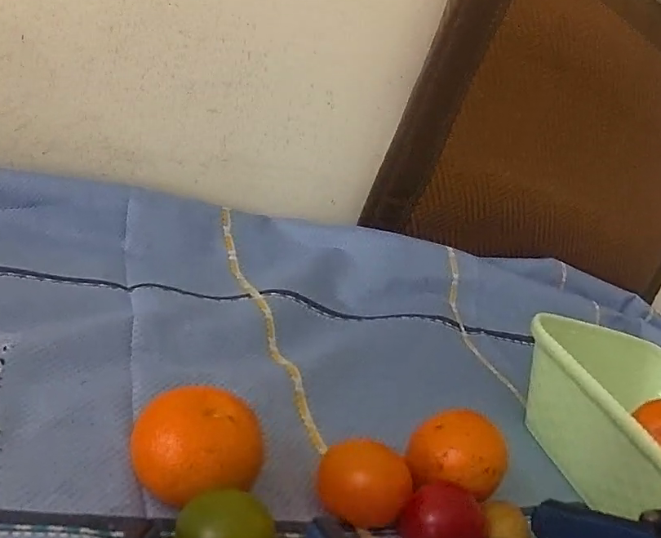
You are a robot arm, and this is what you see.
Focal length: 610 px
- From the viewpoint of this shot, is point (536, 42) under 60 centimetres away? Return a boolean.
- True
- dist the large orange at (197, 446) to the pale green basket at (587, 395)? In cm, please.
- 18.3 centimetres.
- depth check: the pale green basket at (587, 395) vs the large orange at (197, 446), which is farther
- The pale green basket.
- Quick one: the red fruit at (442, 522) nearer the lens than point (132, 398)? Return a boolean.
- True
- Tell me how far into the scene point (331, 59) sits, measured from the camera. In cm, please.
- 38.4 centimetres.
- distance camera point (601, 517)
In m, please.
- 0.186 metres.
